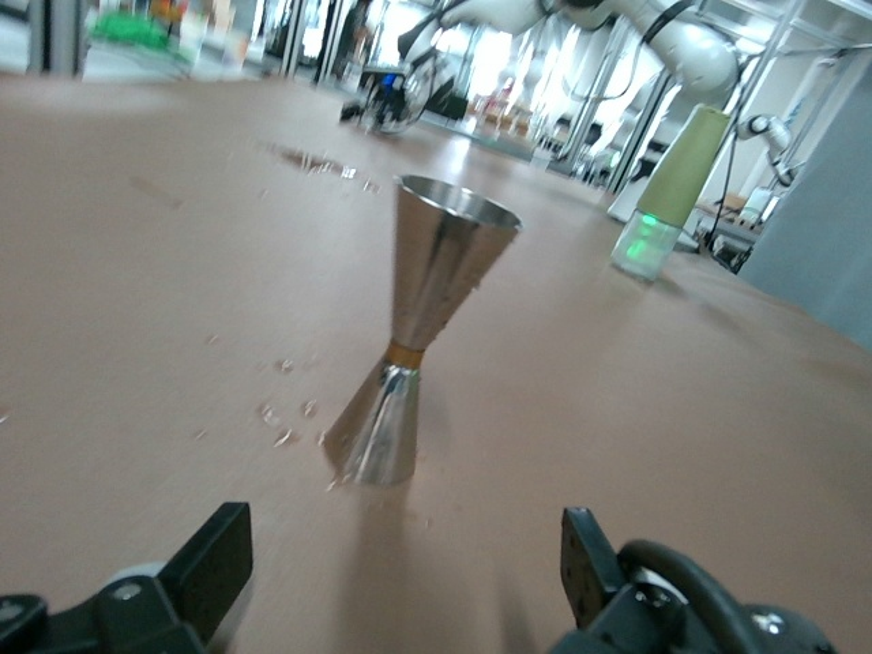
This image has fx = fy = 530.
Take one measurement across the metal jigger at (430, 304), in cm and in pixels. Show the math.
Real size ≈ 12.4 cm
Endpoints: (380, 484), (463, 188)
Apparent size = sqrt((463 - 380)^2 + (484 - 188)^2) = 307 px
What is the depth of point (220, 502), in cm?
18.4
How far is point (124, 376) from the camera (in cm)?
22.3
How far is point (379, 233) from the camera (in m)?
0.52
